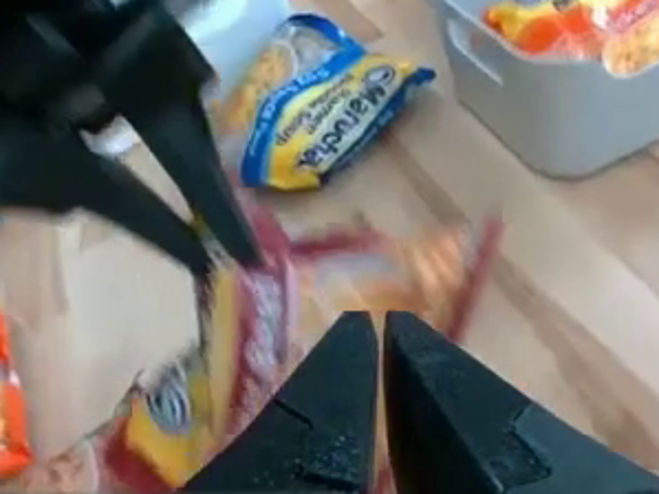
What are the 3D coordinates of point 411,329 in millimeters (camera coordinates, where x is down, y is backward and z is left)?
(11, -97, -11)

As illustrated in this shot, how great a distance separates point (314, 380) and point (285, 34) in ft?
1.39

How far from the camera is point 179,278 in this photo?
40.4 cm

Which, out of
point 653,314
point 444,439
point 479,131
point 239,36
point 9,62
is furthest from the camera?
point 239,36

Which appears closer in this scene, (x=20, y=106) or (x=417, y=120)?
(x=20, y=106)

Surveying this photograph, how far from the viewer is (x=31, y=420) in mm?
363

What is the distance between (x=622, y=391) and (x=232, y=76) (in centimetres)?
32.8

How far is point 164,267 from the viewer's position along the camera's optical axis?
0.41 metres

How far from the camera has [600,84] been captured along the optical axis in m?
0.33

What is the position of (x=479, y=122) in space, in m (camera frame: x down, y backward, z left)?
(-0.074, -0.425, -0.089)

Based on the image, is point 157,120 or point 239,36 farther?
point 239,36

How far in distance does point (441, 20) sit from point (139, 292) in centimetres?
22.9

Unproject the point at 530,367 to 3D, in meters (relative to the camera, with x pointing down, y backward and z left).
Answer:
(0.051, -0.311, -0.086)

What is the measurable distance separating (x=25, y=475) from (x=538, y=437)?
0.33 metres

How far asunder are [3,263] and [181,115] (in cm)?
29.4

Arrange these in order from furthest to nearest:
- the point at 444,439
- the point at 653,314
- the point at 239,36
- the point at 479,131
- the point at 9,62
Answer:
the point at 239,36
the point at 479,131
the point at 653,314
the point at 9,62
the point at 444,439

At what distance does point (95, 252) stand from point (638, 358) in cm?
30.8

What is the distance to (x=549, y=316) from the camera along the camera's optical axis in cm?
32.5

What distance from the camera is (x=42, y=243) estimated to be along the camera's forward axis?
45.8 cm

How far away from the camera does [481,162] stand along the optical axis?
40.2 cm

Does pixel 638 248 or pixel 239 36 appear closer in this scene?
pixel 638 248

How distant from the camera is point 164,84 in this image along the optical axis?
0.21m

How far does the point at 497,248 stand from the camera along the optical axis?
36.0 cm
